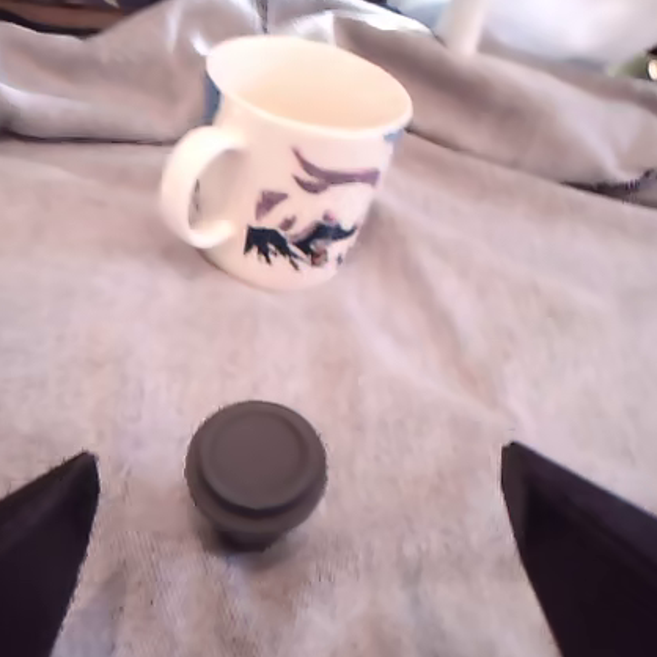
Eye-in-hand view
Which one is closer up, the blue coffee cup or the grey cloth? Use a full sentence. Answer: Between the blue coffee cup and the grey cloth, the one more in the foreground is the blue coffee cup.
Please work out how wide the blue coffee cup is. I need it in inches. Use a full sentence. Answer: From the image, the width of the blue coffee cup is estimated at 2.8 inches.
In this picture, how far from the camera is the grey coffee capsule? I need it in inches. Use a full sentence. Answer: From where the picture was taken, the grey coffee capsule is about 7.0 inches away.
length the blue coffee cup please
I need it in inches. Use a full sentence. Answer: The estimated length of the blue coffee cup is 4.1 inches.
